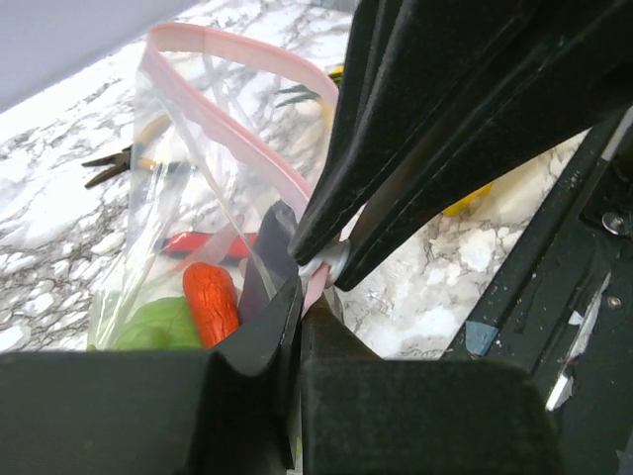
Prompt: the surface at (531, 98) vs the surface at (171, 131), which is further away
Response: surface at (171, 131)

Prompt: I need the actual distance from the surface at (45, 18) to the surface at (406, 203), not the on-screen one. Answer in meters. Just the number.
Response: 0.733

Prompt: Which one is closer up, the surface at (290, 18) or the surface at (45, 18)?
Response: surface at (45, 18)

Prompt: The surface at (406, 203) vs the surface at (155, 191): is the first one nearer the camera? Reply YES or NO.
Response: YES

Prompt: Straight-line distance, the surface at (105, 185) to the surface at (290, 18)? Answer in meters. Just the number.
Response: 0.443

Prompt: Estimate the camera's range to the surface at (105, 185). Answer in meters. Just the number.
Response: 0.497

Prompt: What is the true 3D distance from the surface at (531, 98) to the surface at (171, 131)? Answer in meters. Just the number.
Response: 0.556

